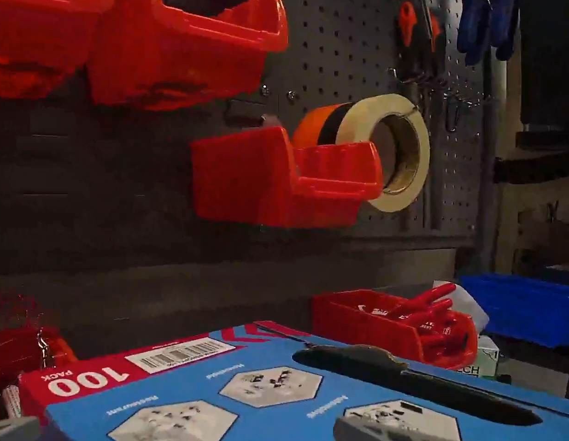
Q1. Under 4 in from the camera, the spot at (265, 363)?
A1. nope

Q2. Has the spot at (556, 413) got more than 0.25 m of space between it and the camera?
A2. nope

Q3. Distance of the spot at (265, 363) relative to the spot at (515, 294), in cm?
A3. 58.7 cm

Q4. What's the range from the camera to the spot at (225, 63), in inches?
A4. 12.4 in

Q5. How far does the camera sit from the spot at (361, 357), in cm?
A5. 23.2 cm

